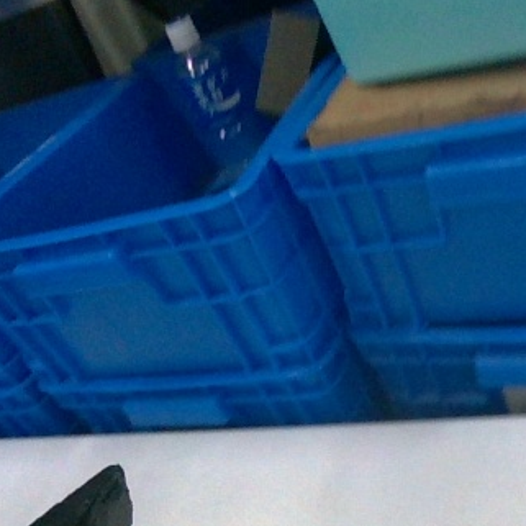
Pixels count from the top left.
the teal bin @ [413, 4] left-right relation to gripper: Right
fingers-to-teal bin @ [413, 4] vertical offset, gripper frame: 0.048 meters up
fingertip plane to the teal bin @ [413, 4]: 0.394 meters
